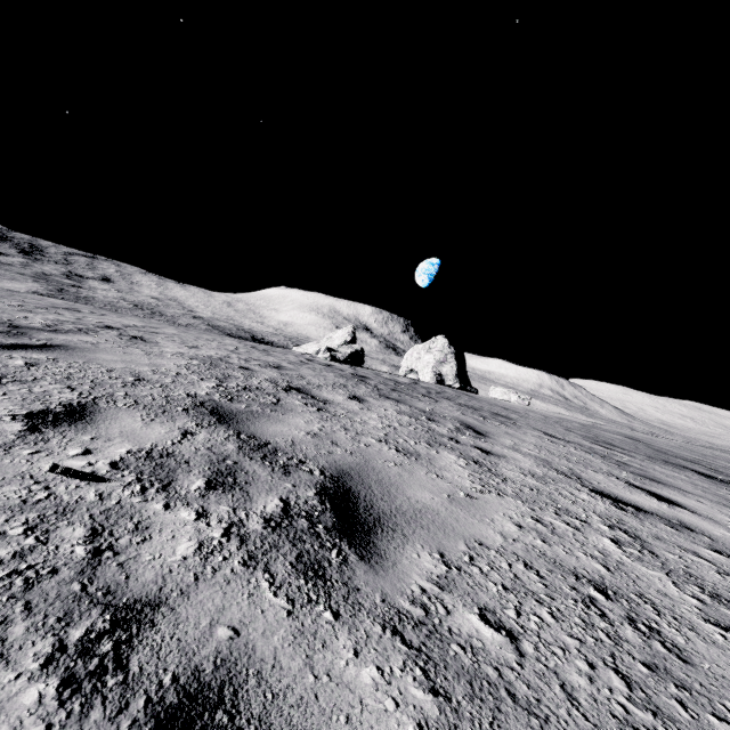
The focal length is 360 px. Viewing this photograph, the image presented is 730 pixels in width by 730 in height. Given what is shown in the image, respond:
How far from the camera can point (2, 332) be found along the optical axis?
4.45 m

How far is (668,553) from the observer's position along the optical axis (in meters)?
2.63

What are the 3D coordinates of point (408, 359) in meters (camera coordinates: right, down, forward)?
(4.64, -0.54, 38.56)

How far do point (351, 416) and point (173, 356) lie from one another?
10.4 ft

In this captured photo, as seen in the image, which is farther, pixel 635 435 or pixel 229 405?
pixel 635 435

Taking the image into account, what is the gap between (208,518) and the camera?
1676 mm

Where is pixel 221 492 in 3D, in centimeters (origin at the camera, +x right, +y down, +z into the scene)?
(-76, 68, 194)

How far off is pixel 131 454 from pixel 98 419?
616 millimetres

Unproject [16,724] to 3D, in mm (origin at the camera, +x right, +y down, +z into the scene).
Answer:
(-734, 758, 769)

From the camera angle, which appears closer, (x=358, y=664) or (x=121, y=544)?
(x=358, y=664)

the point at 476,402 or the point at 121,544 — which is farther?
the point at 476,402

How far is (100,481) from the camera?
5.71 ft

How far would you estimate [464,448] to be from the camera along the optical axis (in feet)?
14.3

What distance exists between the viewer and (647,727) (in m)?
1.17

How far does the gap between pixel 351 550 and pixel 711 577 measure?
8.15ft

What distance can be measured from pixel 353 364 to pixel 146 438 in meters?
18.7

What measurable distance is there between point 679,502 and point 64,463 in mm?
5753

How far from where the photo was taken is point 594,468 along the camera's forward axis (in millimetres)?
5000

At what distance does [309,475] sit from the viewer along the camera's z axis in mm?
2471

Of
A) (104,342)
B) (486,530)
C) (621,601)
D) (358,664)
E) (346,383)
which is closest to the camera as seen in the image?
(358,664)

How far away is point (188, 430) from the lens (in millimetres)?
2699

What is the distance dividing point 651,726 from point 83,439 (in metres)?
2.82

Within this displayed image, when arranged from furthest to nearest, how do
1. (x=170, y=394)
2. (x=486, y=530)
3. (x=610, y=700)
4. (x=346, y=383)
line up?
(x=346, y=383) → (x=170, y=394) → (x=486, y=530) → (x=610, y=700)
